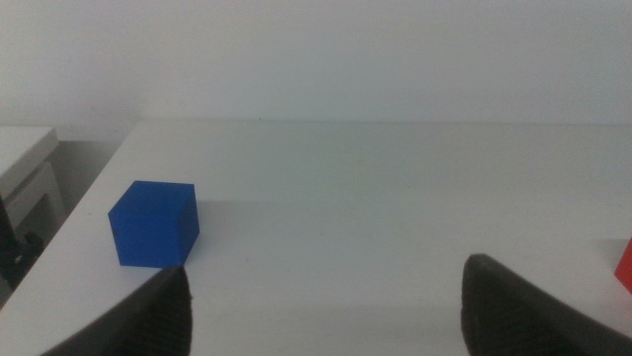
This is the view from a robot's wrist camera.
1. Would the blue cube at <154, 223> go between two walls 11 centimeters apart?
Yes
